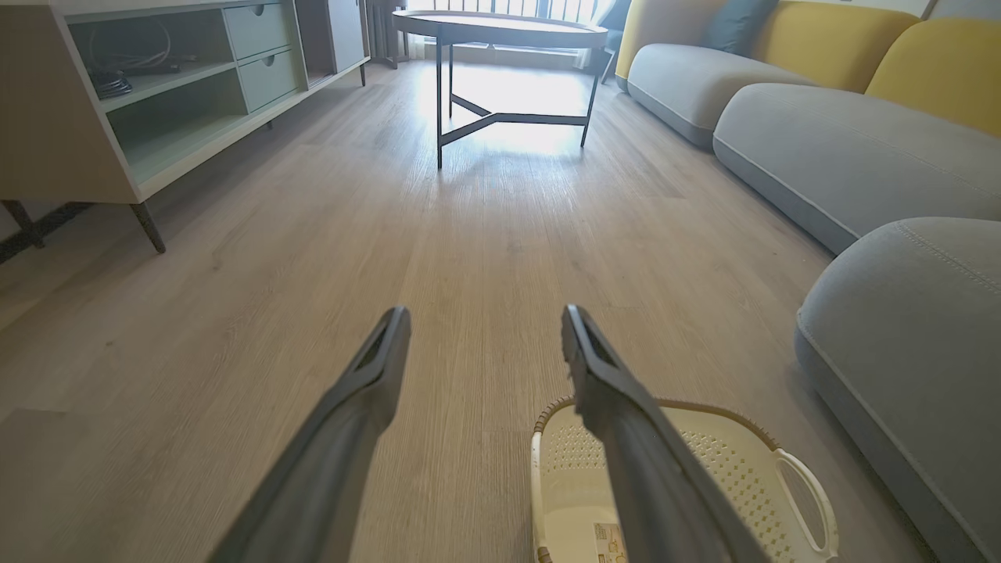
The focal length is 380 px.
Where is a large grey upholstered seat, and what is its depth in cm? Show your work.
Location: (898, 323)
Opposite edges: (898, 221), (898, 500)
Apparent size = 500 − 221 = 279 px
True size ≈ 39.1 cm
Depth = focal length × true size ÷ apparent size = 380 × 39.1 ÷ 279 = 53.3 cm
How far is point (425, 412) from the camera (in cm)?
62.7
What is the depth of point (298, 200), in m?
1.173
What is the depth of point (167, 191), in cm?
118.7
